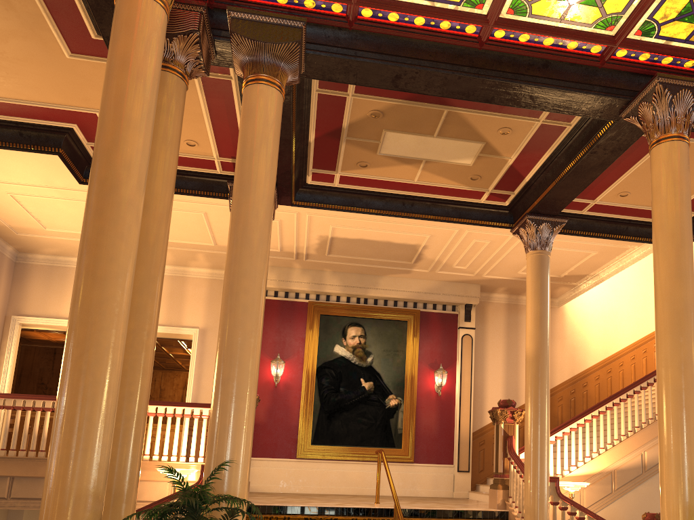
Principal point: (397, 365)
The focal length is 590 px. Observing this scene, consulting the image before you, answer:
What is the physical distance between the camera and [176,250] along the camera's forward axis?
11933mm

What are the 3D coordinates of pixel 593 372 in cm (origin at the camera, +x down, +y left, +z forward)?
(19, -483, 1423)

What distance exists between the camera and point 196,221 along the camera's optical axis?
10.5 meters

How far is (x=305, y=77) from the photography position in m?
5.83

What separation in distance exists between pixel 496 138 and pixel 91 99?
4813 millimetres

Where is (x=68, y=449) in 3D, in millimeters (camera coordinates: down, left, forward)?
(511, 1963, 3569)

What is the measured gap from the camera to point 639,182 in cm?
829

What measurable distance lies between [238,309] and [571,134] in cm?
475

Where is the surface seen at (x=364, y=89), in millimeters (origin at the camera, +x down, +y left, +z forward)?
(-3028, 354, 6462)

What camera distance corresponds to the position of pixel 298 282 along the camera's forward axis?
502 inches

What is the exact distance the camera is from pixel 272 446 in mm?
12465

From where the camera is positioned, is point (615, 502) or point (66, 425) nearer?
point (66, 425)

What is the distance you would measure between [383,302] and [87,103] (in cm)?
752

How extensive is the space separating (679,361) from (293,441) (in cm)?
878

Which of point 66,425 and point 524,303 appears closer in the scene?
point 66,425

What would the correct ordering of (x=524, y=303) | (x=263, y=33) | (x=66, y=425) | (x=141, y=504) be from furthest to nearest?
(x=524, y=303), (x=141, y=504), (x=263, y=33), (x=66, y=425)

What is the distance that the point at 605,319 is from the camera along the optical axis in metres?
14.5

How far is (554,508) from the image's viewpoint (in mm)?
8303

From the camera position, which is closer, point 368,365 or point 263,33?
point 263,33

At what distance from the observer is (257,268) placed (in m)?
4.82

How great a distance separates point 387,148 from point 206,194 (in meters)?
2.80

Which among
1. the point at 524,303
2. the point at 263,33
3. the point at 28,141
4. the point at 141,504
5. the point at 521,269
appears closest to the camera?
the point at 263,33

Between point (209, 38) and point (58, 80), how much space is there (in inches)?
94.7
